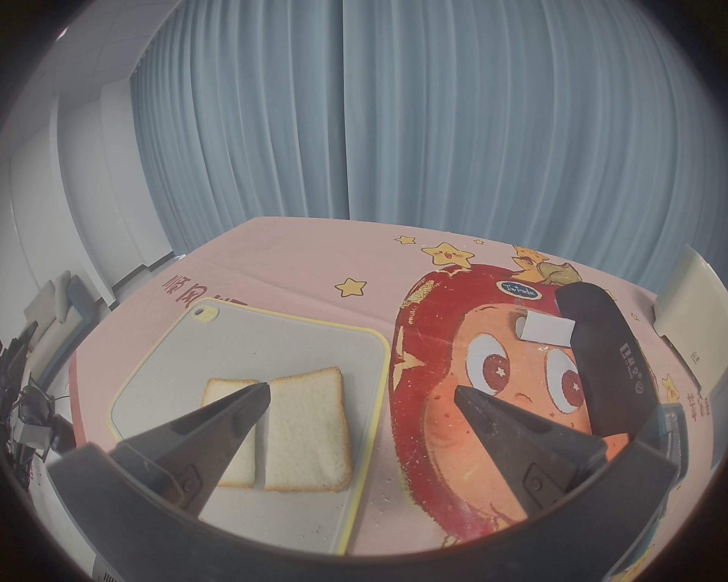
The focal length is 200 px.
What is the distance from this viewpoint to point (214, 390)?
119 millimetres

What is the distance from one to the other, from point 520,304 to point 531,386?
0.11 meters

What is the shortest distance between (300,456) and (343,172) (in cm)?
98.5

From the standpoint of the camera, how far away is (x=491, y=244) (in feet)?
1.06

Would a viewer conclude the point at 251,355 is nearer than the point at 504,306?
Yes

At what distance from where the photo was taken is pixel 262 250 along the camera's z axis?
1.089 ft

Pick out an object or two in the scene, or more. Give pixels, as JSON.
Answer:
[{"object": "black knife", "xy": [607, 357]}]

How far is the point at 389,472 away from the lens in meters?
0.09

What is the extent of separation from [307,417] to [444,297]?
18.0 cm

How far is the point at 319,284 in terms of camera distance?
24.2cm

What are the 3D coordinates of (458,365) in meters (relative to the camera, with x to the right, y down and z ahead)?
(0.079, 0.062, 0.148)

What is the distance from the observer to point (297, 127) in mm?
729

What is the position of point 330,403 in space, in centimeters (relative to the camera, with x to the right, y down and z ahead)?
(-2.2, 7.3, 11.7)

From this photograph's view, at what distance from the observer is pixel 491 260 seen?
0.28 metres

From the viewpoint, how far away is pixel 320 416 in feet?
0.36

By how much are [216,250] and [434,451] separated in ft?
1.58

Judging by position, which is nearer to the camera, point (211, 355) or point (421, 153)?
point (211, 355)

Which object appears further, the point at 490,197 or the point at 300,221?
the point at 490,197
